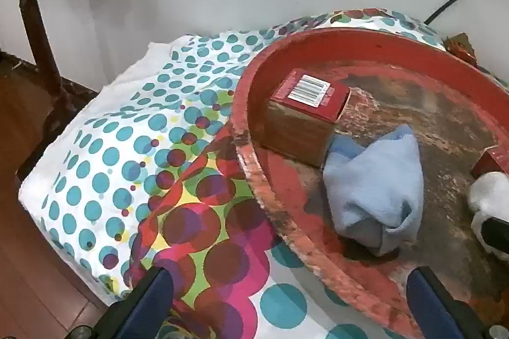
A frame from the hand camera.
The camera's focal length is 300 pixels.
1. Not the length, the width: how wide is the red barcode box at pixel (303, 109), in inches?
Close to 1.7 in.
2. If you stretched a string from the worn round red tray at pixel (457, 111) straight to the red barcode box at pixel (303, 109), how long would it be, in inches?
It comes to 8.4 in.
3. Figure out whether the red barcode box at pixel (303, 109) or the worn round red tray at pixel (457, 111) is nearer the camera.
The red barcode box is closest.
